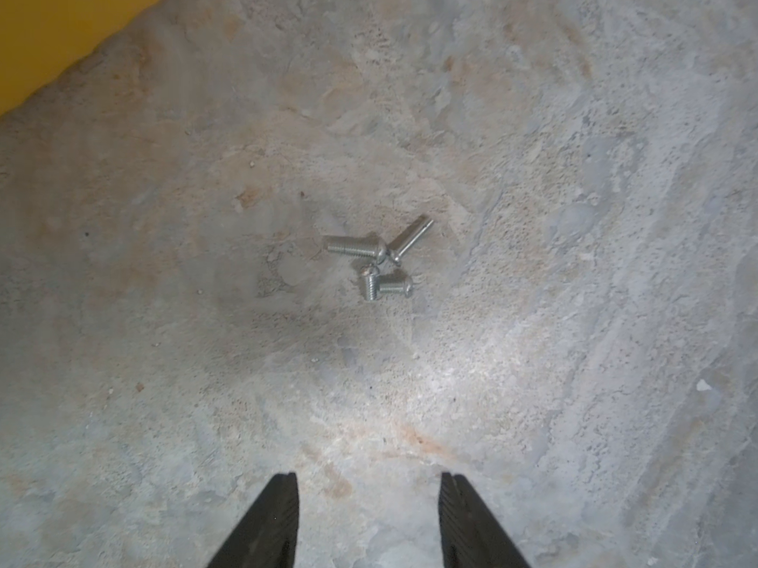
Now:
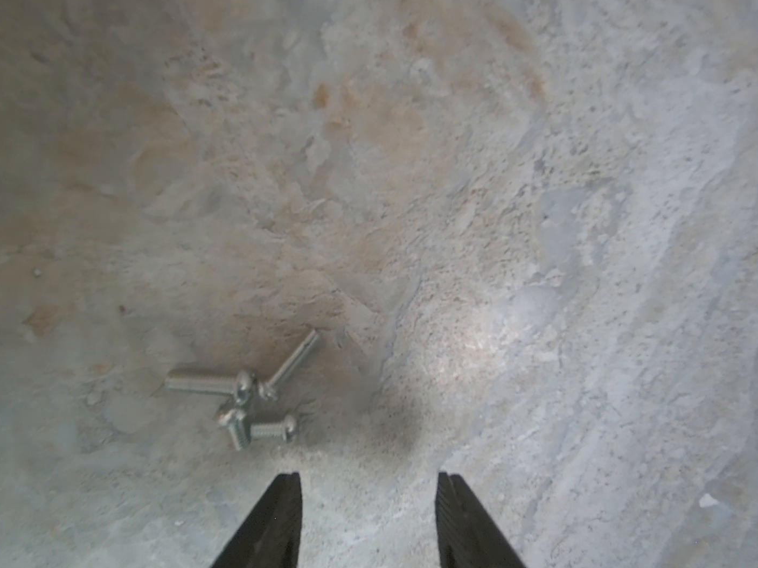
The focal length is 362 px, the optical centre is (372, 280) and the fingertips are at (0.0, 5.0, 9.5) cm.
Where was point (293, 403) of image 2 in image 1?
[408, 273]
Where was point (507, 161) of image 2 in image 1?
[565, 115]
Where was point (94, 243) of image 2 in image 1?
[291, 147]
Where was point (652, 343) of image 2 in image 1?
[661, 253]
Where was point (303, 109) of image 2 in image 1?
[436, 71]
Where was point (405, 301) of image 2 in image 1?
[490, 206]
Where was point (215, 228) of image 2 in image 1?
[371, 144]
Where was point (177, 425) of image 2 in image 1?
[325, 283]
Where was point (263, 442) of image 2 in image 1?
[385, 299]
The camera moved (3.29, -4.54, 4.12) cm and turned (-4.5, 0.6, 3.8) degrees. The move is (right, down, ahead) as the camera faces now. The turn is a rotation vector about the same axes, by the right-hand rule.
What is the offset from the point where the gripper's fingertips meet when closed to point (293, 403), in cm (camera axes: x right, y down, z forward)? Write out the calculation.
In image 1: (408, 273)
Lens distortion: small
With the camera's turn undone = (408, 273) rotated by (4.5, -0.6, -3.8) degrees = (403, 242)
Shift in y = 242 - 403 = -161 px
Pixels from centre = 242 - 280 = -38 px
Depth = (focal length * move down - pixels from centre * move ahead) / shift = (362 * (-4.54) - (-38) * 4.12) / (-161) = (-1643.48 - (-156.56)) / (-161) = -1486.92 / (-161) = 9.2 cm
Right of the camera: about -2.0 cm
Down from the camera: about 2.9 cm
From the fingertips = (right, down, depth) - fingertips = (-2.0, 2.9, 9.2) - (0.0, 5.0, 9.5) = (-2.0, -2.1, -0.3) cm
Would the fingertips close on that exact spot? no
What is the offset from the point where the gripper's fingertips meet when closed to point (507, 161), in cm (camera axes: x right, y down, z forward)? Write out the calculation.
In image 1: (565, 115)
Lens distortion: small, but non-square pixels can throw off triangulation
Depth: about 9.0 cm
Right of the camera: about 3.4 cm
Down from the camera: about -2.8 cm
From the fingertips = (right, down, depth) - fingertips = (3.4, -2.8, 9.0) - (0.0, 5.0, 9.5) = (3.4, -7.8, -0.5) cm
Would the fingertips close on that exact spot? no
